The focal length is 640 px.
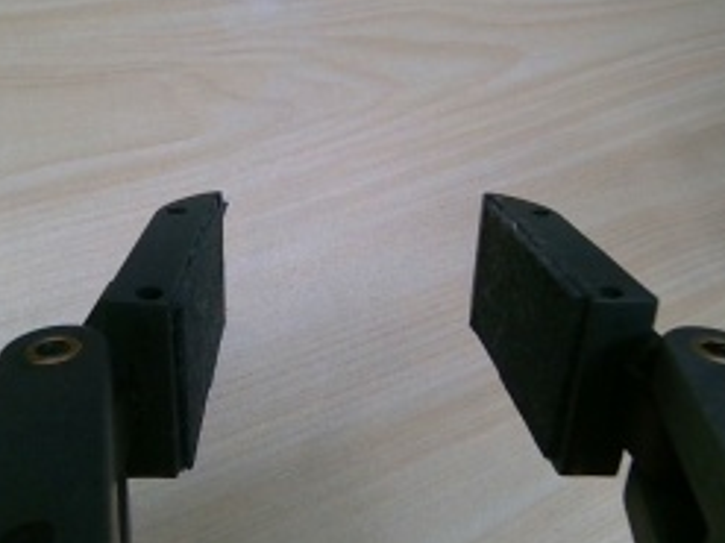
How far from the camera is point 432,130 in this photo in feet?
0.675

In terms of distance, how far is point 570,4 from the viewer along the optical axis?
0.864ft

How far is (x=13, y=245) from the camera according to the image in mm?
148

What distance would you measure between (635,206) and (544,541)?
0.114 metres

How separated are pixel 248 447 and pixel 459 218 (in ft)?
0.299

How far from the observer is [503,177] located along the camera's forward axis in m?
0.204

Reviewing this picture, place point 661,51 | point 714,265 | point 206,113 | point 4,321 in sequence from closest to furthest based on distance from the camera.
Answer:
1. point 4,321
2. point 206,113
3. point 714,265
4. point 661,51

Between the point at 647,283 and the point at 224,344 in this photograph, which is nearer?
the point at 224,344

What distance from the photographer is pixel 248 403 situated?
14.6 centimetres

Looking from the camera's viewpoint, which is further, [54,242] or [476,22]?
[476,22]

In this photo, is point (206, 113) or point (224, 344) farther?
point (206, 113)

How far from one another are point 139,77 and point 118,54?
0.037ft

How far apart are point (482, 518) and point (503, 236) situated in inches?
2.98

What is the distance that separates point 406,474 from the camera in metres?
0.149

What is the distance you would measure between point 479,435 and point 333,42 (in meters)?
0.135

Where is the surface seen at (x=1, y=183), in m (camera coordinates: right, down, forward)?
(-0.092, -0.022, 0.155)

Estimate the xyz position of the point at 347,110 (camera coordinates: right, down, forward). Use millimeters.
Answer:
(-5, -51, 200)

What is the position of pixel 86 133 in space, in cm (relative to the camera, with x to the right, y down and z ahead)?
(-7.7, -3.8, 16.9)

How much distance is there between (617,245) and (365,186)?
0.081 metres

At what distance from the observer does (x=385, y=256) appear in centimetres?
17.6

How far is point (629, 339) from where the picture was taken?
3.27 inches

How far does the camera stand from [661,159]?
229mm

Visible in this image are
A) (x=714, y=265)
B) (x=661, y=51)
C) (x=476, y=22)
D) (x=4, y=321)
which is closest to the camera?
(x=4, y=321)
